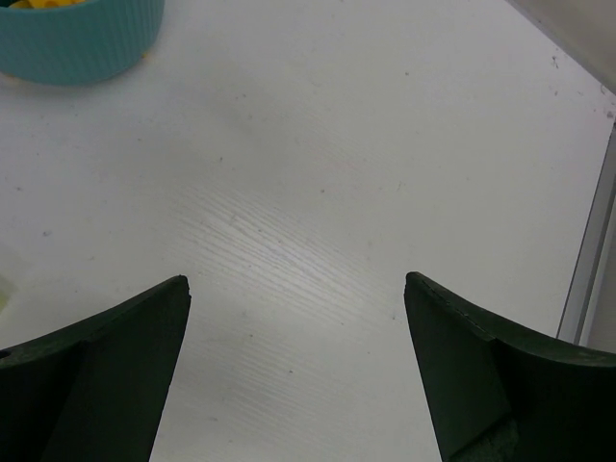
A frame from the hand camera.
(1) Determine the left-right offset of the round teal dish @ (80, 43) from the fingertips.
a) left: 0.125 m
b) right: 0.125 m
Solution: a
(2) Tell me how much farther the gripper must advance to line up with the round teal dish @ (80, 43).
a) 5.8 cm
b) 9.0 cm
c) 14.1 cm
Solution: c
